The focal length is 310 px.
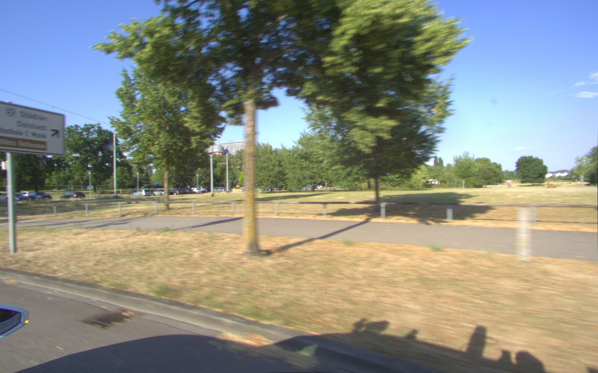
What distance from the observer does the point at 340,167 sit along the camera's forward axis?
13.2 m

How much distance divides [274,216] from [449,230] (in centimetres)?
696

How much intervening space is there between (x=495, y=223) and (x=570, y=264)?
492 centimetres

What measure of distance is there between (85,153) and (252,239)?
78.6 m

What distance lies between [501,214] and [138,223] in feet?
47.5

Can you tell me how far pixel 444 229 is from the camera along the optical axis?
9277 millimetres

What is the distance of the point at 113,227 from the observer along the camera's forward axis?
11467 mm

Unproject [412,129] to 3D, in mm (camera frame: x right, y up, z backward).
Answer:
(4486, 2396, -12136)

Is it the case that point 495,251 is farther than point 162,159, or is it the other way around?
point 162,159

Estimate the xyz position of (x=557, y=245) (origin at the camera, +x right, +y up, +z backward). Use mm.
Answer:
(5766, -1149, -6818)

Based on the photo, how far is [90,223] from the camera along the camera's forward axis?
13.2 meters

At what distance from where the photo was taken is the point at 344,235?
886 centimetres

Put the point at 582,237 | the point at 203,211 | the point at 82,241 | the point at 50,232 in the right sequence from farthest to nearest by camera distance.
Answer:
1. the point at 203,211
2. the point at 50,232
3. the point at 82,241
4. the point at 582,237

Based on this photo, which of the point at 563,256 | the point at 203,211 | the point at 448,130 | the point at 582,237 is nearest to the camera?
the point at 563,256

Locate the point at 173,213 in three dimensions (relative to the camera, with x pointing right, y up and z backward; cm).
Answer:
(-631, -103, -1532)

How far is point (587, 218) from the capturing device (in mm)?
10081

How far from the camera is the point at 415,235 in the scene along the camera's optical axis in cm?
844

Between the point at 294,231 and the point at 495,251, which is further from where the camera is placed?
the point at 294,231

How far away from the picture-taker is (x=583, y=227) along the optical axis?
28.3 feet

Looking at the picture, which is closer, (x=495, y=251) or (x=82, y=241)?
(x=495, y=251)

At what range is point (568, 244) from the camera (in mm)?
6900

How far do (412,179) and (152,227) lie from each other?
10.2m

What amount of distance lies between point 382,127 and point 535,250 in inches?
164
